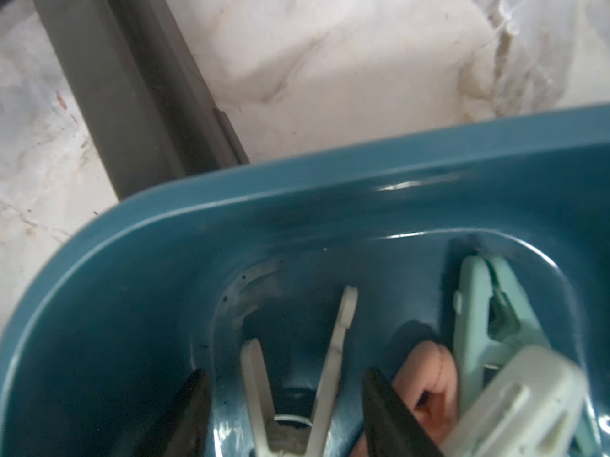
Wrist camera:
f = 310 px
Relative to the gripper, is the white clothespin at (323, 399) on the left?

No

